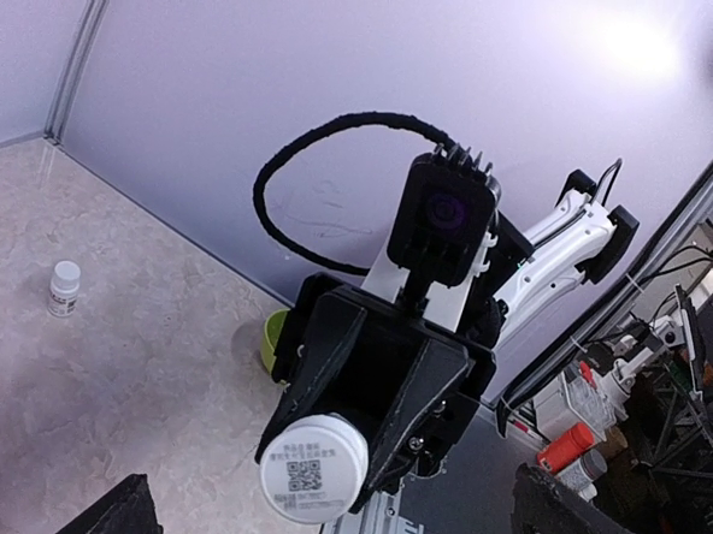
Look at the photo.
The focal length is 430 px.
Prompt: If this photo were rotated a full 360 degrees, would the small white round cap at pixel (316, 462) end up to the right or left of the small white bottle at pixel (64, 285)?
Response: right

Prompt: For an observer way out past the small white round cap at pixel (316, 462) and the small white bottle at pixel (64, 285), facing the camera, which would be the foreground object, the small white bottle at pixel (64, 285) or the small white round cap at pixel (316, 462)?
Response: the small white bottle

Prompt: If the photo is rotated 180 degrees, on which side of the small white bottle at pixel (64, 285) does the small white round cap at pixel (316, 462) appear, right or left?
Response: left

Prompt: If you moved straight from the lens to each object at the same pace, which trip, to the small white bottle at pixel (64, 285) or the small white round cap at pixel (316, 462), would be quicker?
Response: the small white round cap

Prompt: In image coordinates where y increases downward, which object has the bigger y value: the small white bottle at pixel (64, 285) or the small white round cap at pixel (316, 462)?
Response: the small white round cap

